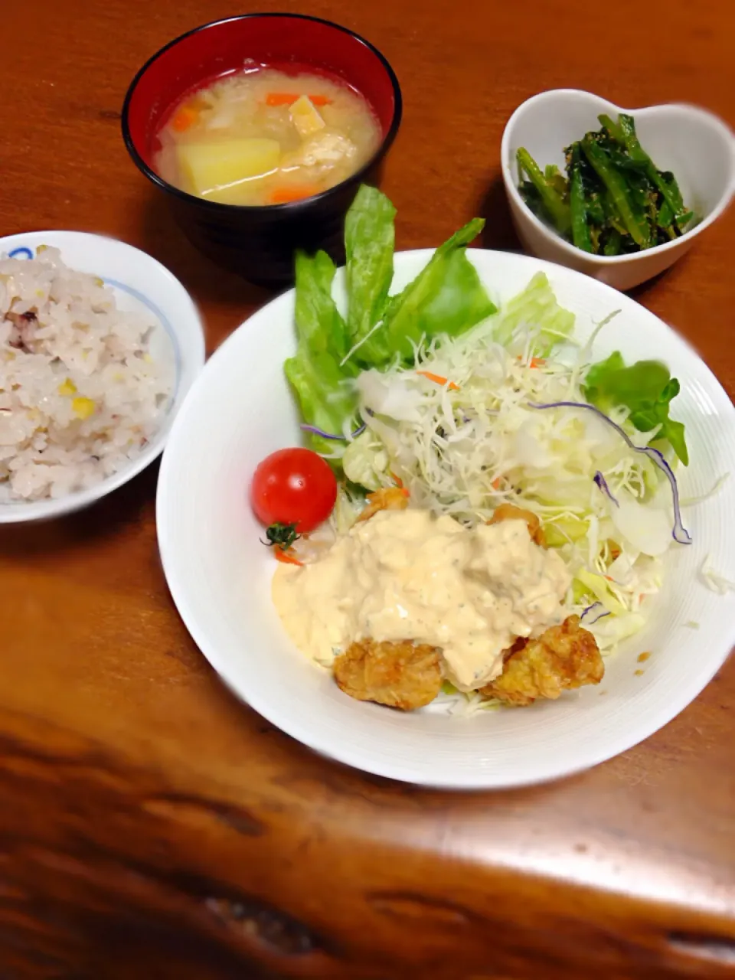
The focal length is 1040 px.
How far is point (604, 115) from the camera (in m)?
0.466
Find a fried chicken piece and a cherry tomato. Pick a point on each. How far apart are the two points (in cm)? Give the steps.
Fried chicken piece: at (548, 665), depth ≈ 37.1 cm
Cherry tomato: at (293, 489), depth ≈ 41.4 cm
Gap across the image ≈ 11.4 cm
Depth gap = 41.4 − 37.1 = 4.3 cm
Straight-line distance = √(gap across the image² + depth gap²) = √(11.4² + 4.3²) = 12.2 cm
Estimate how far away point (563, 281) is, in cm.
42.7
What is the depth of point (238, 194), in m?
0.446
